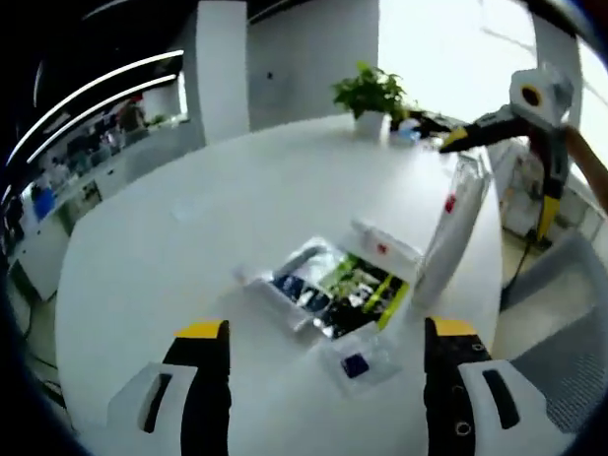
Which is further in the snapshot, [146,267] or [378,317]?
[146,267]

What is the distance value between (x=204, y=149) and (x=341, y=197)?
780mm

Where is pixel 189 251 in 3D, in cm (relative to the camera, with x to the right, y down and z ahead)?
(-19.6, 3.9, 31.8)

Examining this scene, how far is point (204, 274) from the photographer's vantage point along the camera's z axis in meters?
0.279

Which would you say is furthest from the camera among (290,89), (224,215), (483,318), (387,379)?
(290,89)

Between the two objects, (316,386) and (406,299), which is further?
(406,299)

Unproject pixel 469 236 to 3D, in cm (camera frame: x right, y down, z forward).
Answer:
(11.9, 0.6, 11.6)

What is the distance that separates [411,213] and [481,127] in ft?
0.753

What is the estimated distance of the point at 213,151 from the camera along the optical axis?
0.815 metres

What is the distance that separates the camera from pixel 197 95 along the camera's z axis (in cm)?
185.1

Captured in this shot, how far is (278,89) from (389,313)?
10.071 ft

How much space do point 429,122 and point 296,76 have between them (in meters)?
2.023

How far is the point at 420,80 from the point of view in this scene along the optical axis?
147.1cm

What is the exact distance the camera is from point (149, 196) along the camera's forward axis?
0.520 metres

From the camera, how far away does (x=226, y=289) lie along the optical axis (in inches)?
10.16

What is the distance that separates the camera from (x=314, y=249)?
30.7 cm

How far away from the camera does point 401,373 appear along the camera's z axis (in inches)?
6.11

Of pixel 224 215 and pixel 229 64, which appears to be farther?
pixel 229 64

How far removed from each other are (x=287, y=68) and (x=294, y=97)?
1.462 feet

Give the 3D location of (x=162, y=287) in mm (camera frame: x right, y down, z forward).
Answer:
(-220, 88, 258)

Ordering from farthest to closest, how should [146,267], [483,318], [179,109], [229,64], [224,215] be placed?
[179,109] → [229,64] → [224,215] → [146,267] → [483,318]

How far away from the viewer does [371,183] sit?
47.3cm

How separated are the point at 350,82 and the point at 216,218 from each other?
824 millimetres
